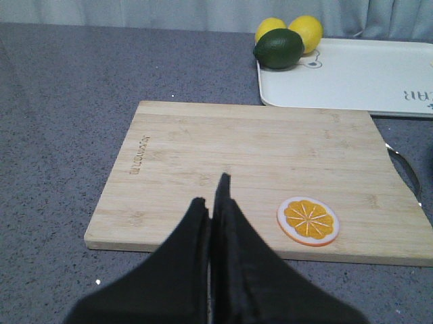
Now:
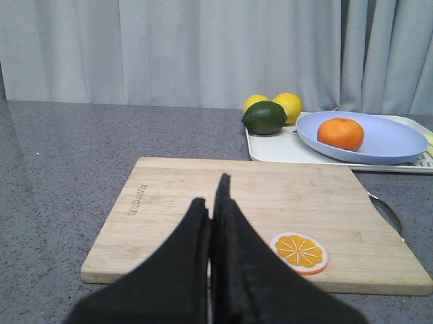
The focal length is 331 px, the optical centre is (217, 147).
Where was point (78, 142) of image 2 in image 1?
[74, 78]
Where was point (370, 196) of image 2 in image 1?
[389, 150]
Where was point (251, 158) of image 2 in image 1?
[262, 102]
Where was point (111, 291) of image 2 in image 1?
on the gripper
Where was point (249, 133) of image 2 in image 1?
[261, 68]
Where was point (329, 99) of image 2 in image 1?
[353, 21]
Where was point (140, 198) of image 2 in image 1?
[142, 153]
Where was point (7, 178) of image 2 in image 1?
[2, 124]
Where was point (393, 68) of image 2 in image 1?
out of view
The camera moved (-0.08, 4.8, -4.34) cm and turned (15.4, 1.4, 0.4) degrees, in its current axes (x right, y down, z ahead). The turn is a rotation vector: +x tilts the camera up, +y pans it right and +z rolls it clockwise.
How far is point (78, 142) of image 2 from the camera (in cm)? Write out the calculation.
Match in image 1: (74, 78)
Lens distortion: small
With the camera's turn undone = (74, 78) rotated by (-15.4, -1.4, -0.4) degrees = (67, 169)
Parallax in y = 169 − 142 = 27 px
Pixels from centre = 169 − 147 = 22 px
Depth = (focal length × move down − pixels from centre × move ahead) ÷ parallax = (331 × 4.8 − 22 × (-4.34)) ÷ 27 = (1588.8 − (-95.48)) ÷ 27 = 1684.28 ÷ 27 = 62.4 cm
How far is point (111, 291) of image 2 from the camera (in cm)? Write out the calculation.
Match in image 1: it moves with the camera, so can't triangulate
Depth ≈ 6.2 cm
